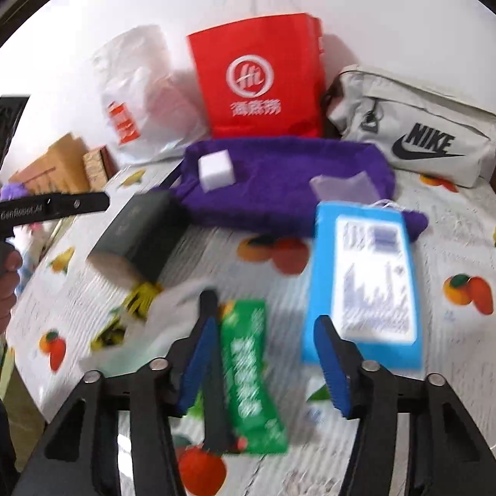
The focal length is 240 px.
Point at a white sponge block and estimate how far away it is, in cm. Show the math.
Pixel: (216, 170)
Opposite edges: (198, 175), (233, 166)
Apparent size = sqrt((233 - 198)^2 + (175 - 166)^2) = 36 px
True size: about 5.5 cm
Depth = focal length * true size / apparent size = 240 * 5.5 / 36 = 36.7 cm
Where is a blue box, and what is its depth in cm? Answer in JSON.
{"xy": [364, 282], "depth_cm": 16.4}
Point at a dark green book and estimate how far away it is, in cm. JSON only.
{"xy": [137, 233], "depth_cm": 23.1}
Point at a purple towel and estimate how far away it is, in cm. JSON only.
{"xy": [278, 179], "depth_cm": 35.4}
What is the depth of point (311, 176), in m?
0.350
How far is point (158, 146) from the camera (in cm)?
42.8
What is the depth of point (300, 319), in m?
0.217
